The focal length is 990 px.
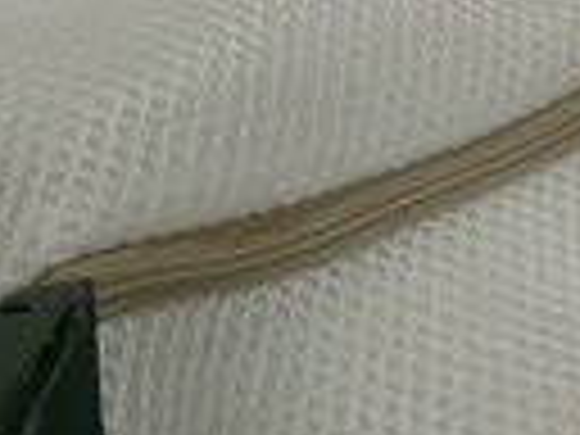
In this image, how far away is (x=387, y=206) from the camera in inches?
6.72

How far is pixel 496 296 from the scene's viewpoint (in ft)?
0.55

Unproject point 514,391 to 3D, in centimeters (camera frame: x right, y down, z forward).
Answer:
(3.5, 2.8, 15.4)

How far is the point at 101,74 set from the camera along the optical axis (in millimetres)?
168

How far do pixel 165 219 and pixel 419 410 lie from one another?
49 millimetres

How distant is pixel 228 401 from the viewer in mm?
145

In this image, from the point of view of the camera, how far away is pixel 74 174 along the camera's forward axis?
15.3 centimetres

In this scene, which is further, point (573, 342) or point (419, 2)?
point (419, 2)

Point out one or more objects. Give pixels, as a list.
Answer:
- mesh (351, 79)

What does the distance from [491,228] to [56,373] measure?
10.7cm

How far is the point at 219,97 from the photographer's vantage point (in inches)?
6.56

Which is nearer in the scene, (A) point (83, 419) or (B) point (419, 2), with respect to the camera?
(A) point (83, 419)

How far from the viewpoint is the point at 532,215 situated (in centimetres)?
17.9

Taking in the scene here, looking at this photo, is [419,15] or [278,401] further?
[419,15]

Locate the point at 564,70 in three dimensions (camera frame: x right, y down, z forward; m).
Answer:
(0.053, -0.028, 0.192)

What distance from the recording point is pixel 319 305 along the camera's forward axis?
0.16 meters

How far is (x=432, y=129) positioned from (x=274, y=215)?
0.119 ft
